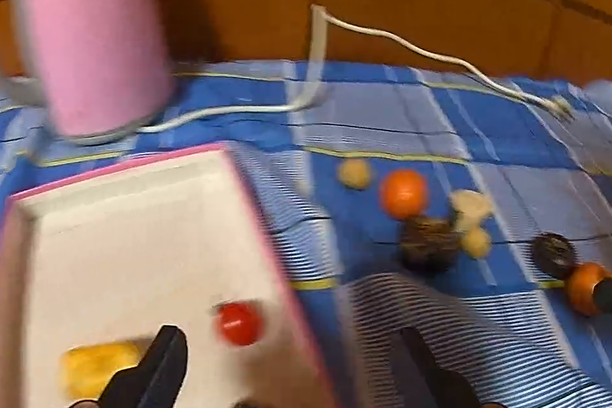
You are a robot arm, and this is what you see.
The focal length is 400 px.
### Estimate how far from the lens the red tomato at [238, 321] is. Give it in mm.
209 millimetres

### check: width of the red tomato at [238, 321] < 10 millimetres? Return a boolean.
False

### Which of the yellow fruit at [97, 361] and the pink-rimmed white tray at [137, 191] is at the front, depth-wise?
The yellow fruit

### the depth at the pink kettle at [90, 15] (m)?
0.279 metres

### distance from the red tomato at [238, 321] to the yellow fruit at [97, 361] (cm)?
8.0 centimetres

